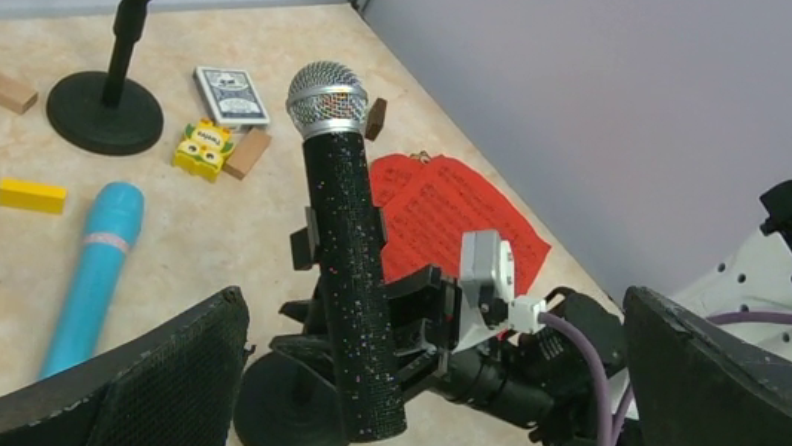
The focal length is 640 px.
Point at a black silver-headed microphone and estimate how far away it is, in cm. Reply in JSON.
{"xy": [326, 103], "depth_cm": 39.7}
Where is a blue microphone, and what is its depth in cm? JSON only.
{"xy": [116, 214], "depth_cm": 55.5}
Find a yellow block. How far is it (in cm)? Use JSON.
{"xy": [20, 195], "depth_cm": 54.5}
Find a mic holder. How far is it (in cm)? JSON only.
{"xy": [103, 110], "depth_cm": 65.0}
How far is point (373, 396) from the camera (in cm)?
37.4
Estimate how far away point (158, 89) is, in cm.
72.7
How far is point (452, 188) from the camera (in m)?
0.86
